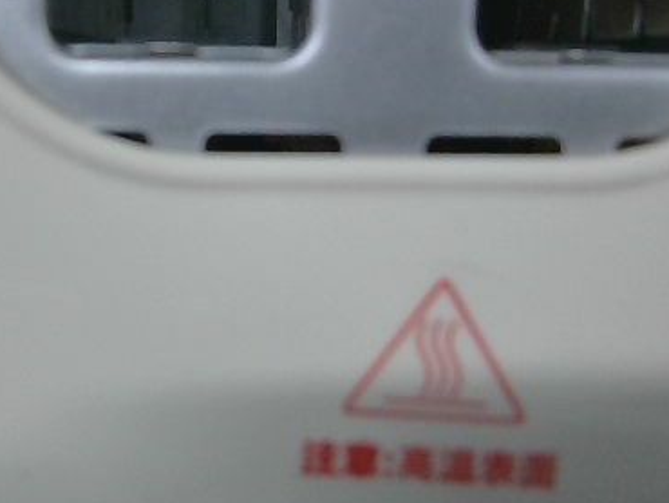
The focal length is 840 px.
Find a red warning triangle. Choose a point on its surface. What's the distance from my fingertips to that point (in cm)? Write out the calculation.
Where the fingertips would meet: pixel (318, 502), depth ≈ 16.0 cm
Red warning triangle: pixel (438, 370), depth ≈ 8.3 cm
Forward = object depth − fingertip depth = 8.3 − 16.0 = -7.7 cm
Right of the fingertips ≈ 0.7 cm
Down from the fingertips ≈ -4.2 cm
Total distance = √(forward² + right² + down²) = √((-7.7)² + 0.7² + (-4.2)²) = 8.8 cm
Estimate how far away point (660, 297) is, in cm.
8.3
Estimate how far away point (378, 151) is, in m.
0.084
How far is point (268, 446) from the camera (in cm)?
8.3
